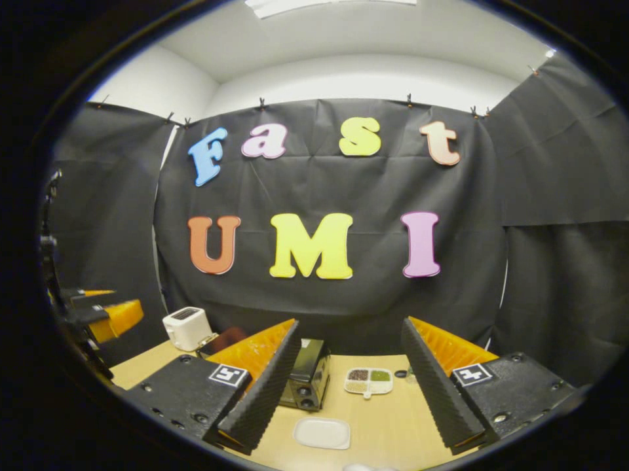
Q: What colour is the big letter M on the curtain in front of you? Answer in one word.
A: Yellow
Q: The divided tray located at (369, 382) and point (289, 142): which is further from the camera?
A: The farther one is point (289, 142).
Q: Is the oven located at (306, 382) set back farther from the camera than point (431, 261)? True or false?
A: false
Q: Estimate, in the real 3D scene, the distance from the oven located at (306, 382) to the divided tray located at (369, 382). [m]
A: 0.297 metres or so.
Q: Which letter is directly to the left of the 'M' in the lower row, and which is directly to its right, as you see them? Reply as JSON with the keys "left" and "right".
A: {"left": "U", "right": "I"}
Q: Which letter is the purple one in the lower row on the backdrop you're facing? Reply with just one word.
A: I
